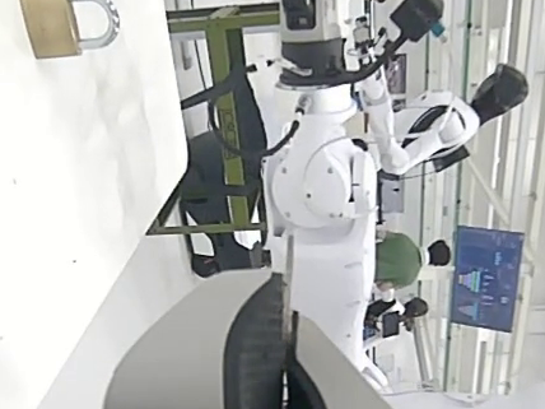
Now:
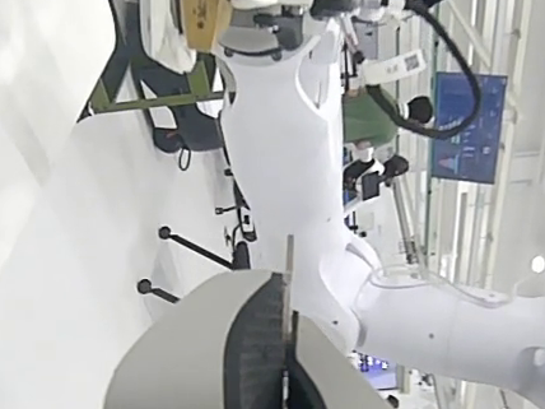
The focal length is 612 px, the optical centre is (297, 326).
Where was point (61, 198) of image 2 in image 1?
[110, 305]
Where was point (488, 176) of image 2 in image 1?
[506, 325]
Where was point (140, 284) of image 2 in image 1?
hidden
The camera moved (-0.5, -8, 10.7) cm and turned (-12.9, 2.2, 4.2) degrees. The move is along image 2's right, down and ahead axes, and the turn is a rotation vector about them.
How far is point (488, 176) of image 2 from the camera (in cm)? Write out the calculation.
In image 1: (506, 325)
Lens distortion: small
With the camera's turn undone = (506, 325) rotated by (12.9, -2.2, -4.2) degrees = (480, 171)
Parallax in x = 480 - 488 = -8 px, too small to triangulate
Estimated depth ~ 526.9 cm
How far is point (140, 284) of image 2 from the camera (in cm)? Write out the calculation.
In image 1: hidden, so can't triangulate
Estimated depth ~ 247.5 cm
